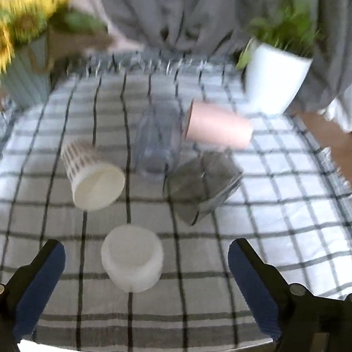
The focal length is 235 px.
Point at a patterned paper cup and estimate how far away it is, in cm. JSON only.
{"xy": [92, 176], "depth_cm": 27.5}
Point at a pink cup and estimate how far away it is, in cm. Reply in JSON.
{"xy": [219, 130], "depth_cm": 35.0}
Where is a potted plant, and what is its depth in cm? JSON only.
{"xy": [279, 69], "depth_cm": 36.1}
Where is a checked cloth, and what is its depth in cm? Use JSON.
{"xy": [276, 206], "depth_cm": 31.5}
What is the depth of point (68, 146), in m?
0.32
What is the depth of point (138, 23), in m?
0.51
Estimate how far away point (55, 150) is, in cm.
38.9
